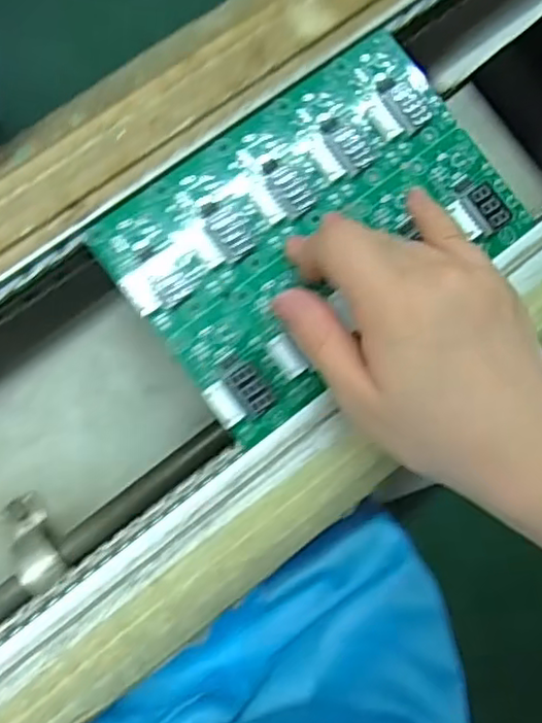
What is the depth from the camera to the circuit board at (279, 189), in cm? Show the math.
Edge pixels: (166, 341), (457, 120)
Actual span parallel to the image plane ~ 17.5 cm
Span in the image = sqrt((457 - 166)**2 + (341 - 120)**2) = 365 px
Focal length ~ 660 px
Depth = focal length * actual span / span in the image = 660 * 17.5 / 365 = 31.6 cm
